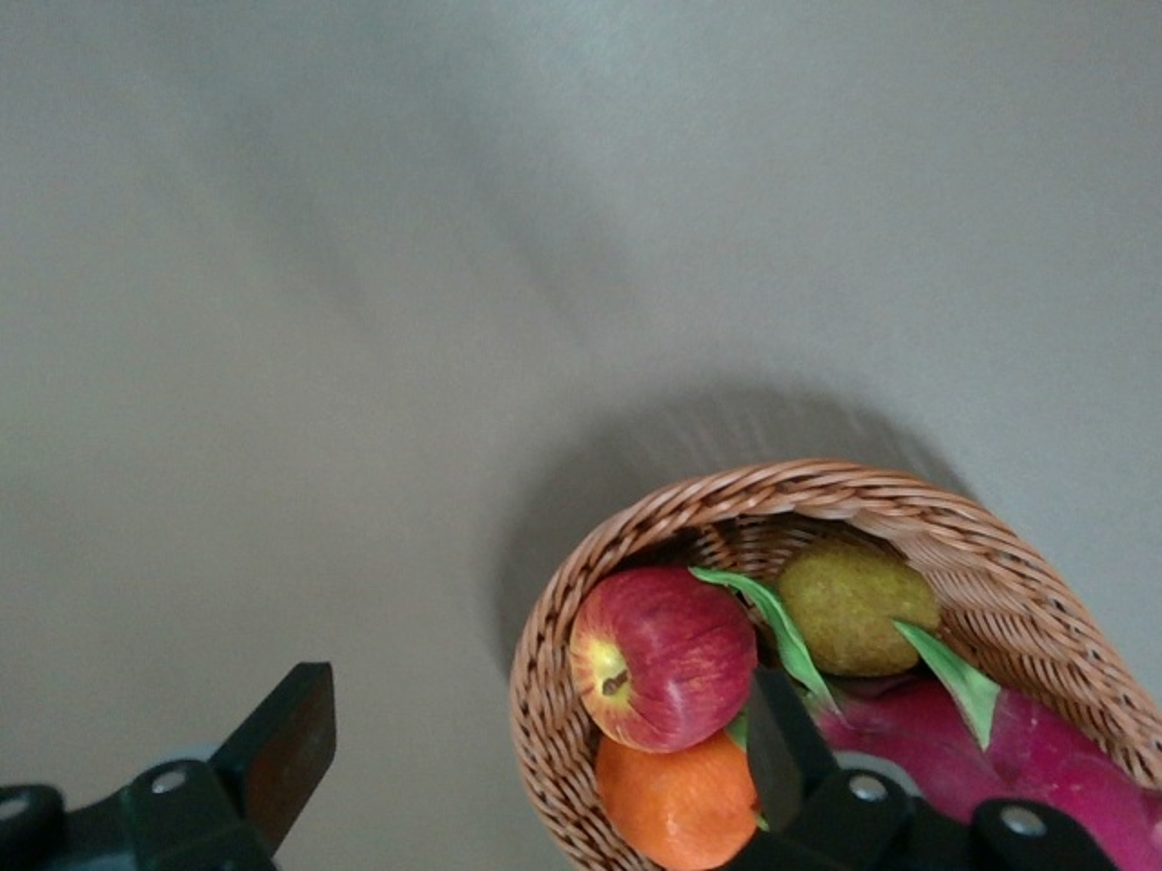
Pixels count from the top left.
**Question:** Does the width of the apple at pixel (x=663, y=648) fall short of 4 centimetres? Reply YES or NO.
**Answer:** NO

**Question:** In this photo, which way must the orange at pixel (x=679, y=806) travel vertically to reach the apple: up or down?
**Answer:** up

